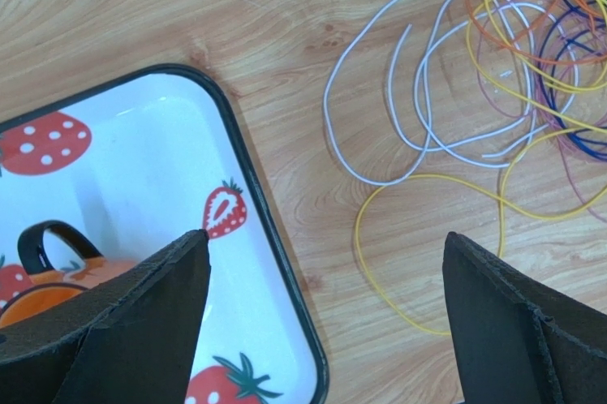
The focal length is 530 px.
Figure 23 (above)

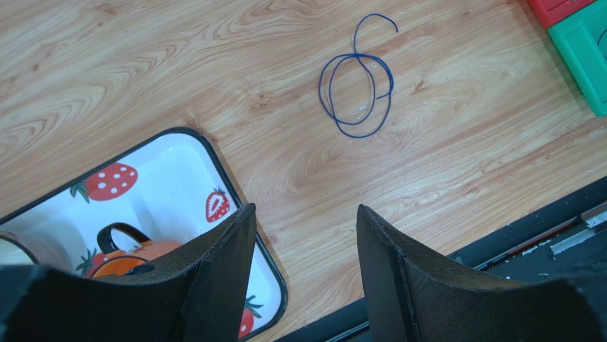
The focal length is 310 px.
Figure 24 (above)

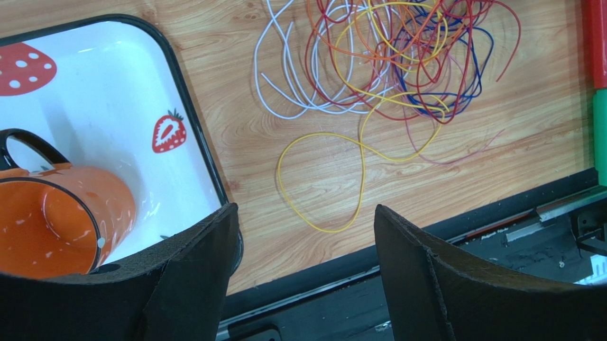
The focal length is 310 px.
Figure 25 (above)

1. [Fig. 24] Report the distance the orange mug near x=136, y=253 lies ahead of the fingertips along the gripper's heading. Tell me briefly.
Approximately 5.0cm.
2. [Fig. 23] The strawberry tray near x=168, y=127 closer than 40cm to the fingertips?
Yes.
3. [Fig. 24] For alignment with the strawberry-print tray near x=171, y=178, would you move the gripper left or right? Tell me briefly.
My answer: left.
